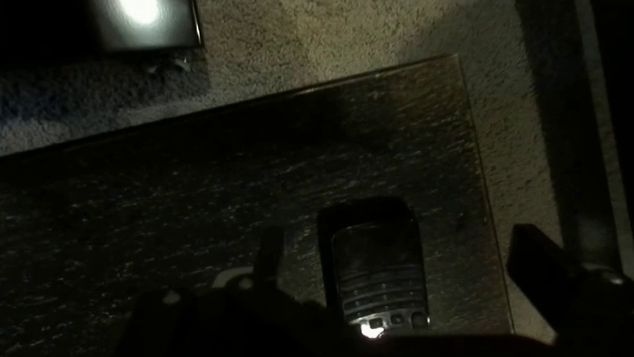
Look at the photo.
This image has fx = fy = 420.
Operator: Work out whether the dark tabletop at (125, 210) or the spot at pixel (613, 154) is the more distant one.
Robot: I think the spot at pixel (613, 154).
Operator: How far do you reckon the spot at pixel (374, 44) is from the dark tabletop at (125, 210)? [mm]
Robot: Looks like 505 mm.
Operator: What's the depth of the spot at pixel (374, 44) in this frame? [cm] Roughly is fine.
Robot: Roughly 64 cm.
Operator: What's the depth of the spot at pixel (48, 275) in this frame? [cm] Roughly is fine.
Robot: That's 22 cm.
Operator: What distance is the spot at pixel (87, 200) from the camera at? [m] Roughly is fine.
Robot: Depth: 0.22 m.
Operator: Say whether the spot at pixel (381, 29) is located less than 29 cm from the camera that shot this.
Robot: nope
